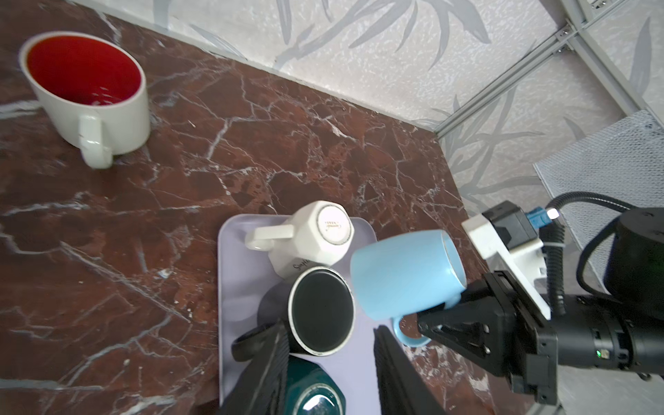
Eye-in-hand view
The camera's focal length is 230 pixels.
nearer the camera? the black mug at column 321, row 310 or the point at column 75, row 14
The black mug at column 321, row 310.

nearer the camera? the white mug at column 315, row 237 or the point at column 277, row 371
The point at column 277, row 371.

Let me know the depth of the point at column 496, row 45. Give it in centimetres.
58.6 centimetres.

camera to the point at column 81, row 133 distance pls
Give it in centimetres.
21.6 centimetres.

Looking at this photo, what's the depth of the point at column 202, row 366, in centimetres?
24.7 centimetres.

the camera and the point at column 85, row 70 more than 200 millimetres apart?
Yes.

